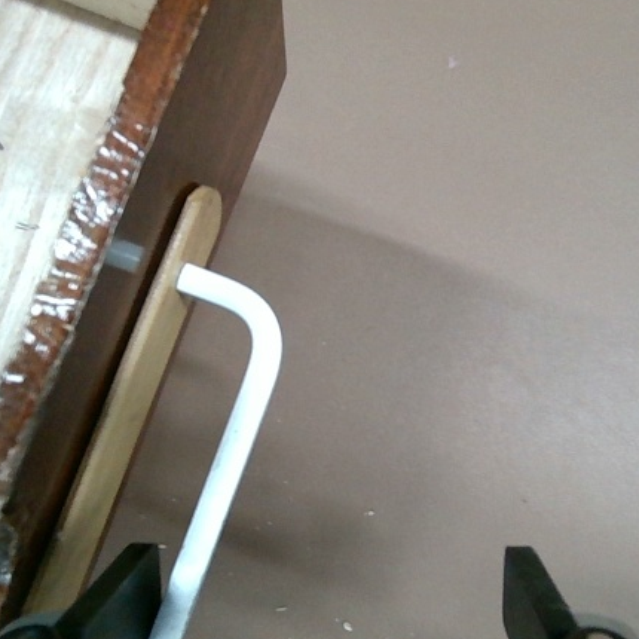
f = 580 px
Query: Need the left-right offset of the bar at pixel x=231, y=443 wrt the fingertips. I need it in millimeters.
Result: It comes to 23 mm left.
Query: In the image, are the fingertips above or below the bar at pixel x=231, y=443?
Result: In the image, the fingertips are below the bar at pixel x=231, y=443.
